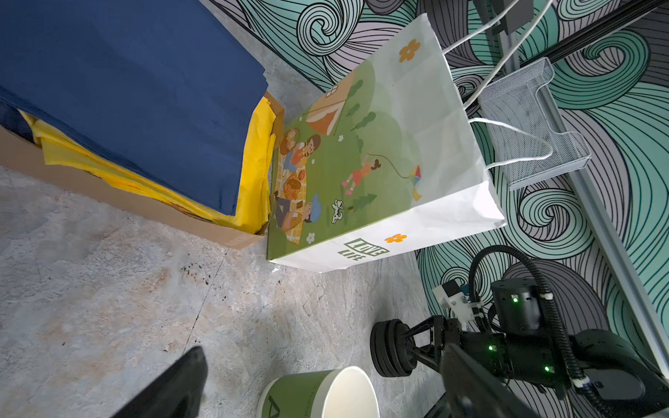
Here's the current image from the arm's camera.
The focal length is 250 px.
Distance from the lidless green paper cup at (x=321, y=400) to the white paper bag at (x=378, y=161)? -> The distance separating the white paper bag at (x=378, y=161) and the lidless green paper cup at (x=321, y=400) is roughly 21.8 centimeters.
Straight-line distance, the point at (x=48, y=183) to the point at (x=588, y=275)? -> From the point at (x=48, y=183) to the point at (x=588, y=275) it is 92.6 centimeters.
How much distance separates the camera from the white paper bag at (x=378, y=161)? -> The camera sees the white paper bag at (x=378, y=161) at a depth of 26.7 centimeters.
how far between the point at (x=79, y=303) and the point at (x=186, y=310) -> The distance from the point at (x=79, y=303) to the point at (x=186, y=310) is 8.1 centimeters.
